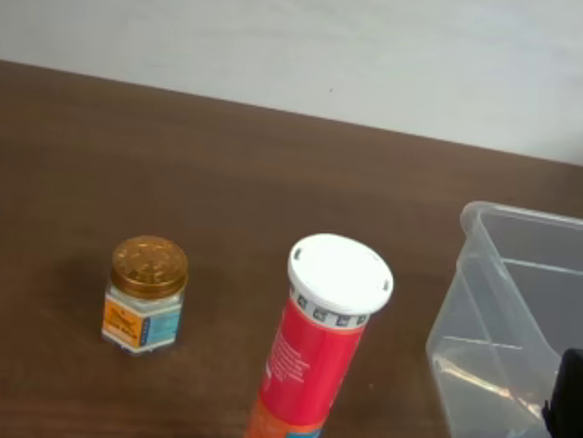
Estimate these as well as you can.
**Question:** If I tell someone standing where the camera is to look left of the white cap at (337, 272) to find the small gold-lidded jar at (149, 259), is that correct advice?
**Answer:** yes

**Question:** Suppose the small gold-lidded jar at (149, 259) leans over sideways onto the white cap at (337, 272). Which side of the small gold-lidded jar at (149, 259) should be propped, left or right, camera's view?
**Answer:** right

